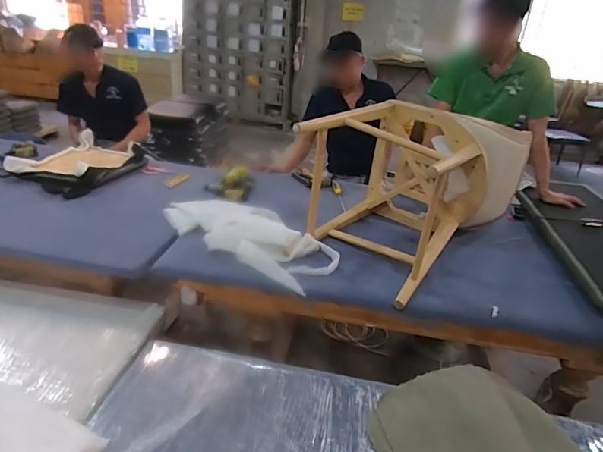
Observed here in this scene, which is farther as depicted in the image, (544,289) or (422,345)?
(422,345)

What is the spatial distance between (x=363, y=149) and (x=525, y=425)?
1.567m

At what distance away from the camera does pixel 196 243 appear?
1478 mm

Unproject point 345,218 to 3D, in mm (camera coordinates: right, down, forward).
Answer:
(167, -28, 1635)

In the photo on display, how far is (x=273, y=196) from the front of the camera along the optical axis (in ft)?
7.019

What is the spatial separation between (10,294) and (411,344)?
177.7 centimetres

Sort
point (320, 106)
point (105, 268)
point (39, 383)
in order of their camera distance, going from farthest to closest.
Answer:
point (320, 106), point (105, 268), point (39, 383)

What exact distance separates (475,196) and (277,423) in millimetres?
1022

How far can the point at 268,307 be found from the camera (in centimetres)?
142.9

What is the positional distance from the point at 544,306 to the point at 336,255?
643mm

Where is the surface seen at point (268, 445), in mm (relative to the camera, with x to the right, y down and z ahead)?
(-73, 488, 949)

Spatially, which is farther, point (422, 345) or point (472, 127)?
point (422, 345)

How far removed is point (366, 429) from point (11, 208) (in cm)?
155.7

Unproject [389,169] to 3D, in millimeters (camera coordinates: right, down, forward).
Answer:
(342, -221, 1668)

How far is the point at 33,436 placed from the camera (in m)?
0.906

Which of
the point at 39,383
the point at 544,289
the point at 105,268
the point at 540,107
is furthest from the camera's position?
the point at 540,107

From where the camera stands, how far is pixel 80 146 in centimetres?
215.3

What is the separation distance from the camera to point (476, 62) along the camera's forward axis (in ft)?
5.990

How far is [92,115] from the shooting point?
246.9cm

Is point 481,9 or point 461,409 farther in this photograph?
point 481,9

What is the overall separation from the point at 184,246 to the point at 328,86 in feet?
3.682

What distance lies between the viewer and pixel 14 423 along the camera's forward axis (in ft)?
3.032

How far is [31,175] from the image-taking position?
1886mm
